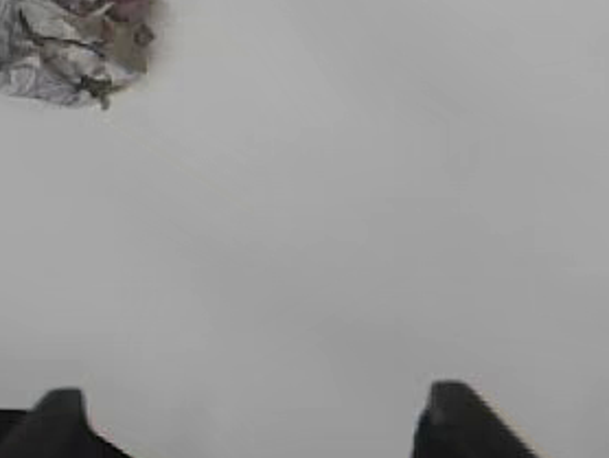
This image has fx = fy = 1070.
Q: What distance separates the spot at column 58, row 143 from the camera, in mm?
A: 318 mm.
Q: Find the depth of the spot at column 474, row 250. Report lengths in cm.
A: 31.0 cm.
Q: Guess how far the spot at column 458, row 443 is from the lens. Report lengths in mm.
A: 102 mm.
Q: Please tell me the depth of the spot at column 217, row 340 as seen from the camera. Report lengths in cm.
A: 32.2 cm.
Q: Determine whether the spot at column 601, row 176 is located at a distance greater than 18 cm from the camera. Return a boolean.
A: True
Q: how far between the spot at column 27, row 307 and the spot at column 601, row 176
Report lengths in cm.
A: 17.3 cm.
